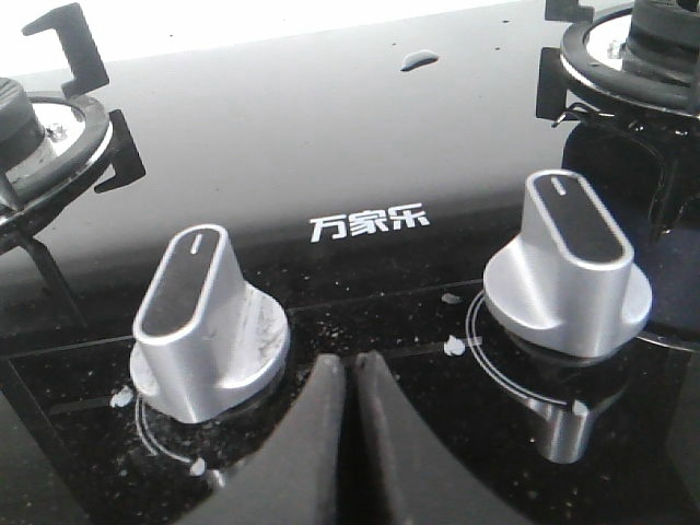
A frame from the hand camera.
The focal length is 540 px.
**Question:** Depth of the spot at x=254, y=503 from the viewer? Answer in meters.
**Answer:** around 0.063 m

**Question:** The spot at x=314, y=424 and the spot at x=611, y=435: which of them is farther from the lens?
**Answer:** the spot at x=611, y=435

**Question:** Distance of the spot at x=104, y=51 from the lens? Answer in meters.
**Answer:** around 0.512 m

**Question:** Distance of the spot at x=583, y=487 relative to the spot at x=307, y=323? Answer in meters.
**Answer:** around 0.093 m

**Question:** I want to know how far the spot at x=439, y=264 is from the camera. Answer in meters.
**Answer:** around 0.199 m

